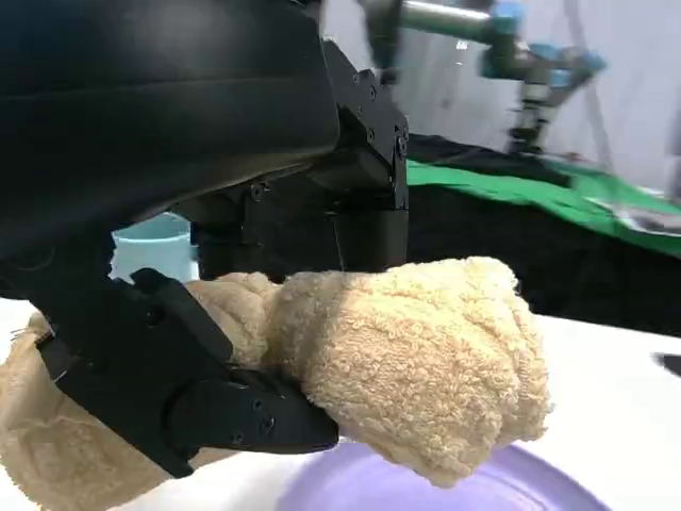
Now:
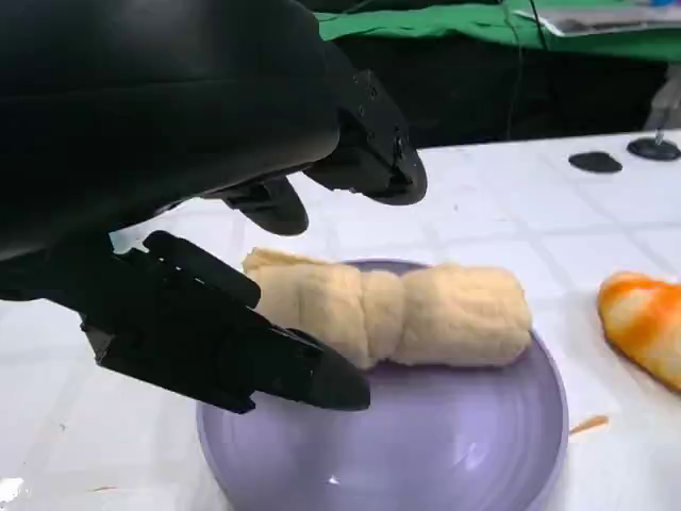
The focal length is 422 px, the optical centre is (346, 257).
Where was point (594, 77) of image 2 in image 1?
[665, 275]
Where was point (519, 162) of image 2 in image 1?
[599, 346]
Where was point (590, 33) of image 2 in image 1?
[663, 233]
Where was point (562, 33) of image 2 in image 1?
[636, 228]
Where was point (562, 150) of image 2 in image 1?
[642, 345]
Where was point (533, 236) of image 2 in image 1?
[628, 440]
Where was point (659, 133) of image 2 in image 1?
out of view
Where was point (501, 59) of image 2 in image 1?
[574, 238]
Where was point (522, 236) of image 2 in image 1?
[615, 437]
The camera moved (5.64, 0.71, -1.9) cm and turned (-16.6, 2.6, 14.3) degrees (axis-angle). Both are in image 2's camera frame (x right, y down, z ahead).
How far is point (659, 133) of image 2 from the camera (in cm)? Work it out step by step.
Same point in image 1: out of view, so can't triangulate
Depth ~ 53.7 cm
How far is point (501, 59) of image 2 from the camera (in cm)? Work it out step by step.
Same point in image 1: (574, 238)
Lens distortion: small
Without the rotation = (574, 238) rotated by (16.6, -2.6, -14.3) degrees = (538, 55)
Shift in x = 538 - 501 = 37 px
Pixels from centre = 538 - 346 = 192 px
Depth = (focal length * move right - pixels from centre * move ahead) / shift = (422 * 5.64 - 192 * (-1.9)) / 37 = (2380.08 - (-364.8)) / 37 = 2744.88 / 37 = 74.2 cm
